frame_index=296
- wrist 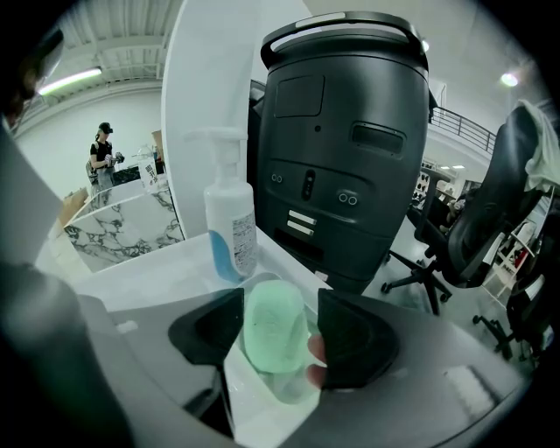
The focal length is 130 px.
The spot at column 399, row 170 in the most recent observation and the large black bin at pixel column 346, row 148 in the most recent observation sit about 5.2 inches from each other.
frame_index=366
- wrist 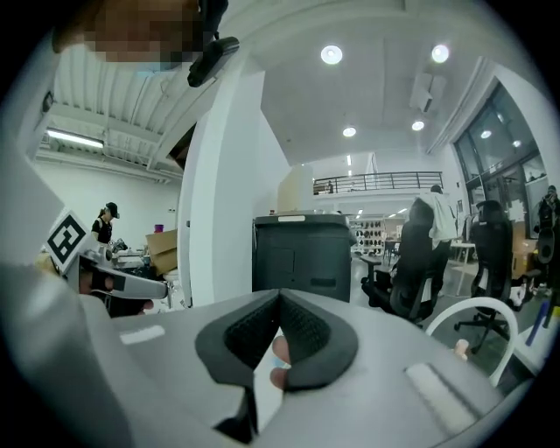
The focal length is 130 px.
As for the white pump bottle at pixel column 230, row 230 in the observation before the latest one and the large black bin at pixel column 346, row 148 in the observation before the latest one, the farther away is the large black bin.
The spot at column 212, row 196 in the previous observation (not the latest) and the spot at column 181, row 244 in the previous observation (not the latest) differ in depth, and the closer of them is the spot at column 212, row 196 in the previous observation (not the latest).
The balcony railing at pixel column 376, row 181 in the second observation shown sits 181.5 inches from the camera.
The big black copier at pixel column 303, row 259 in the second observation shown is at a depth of 24.0 inches.
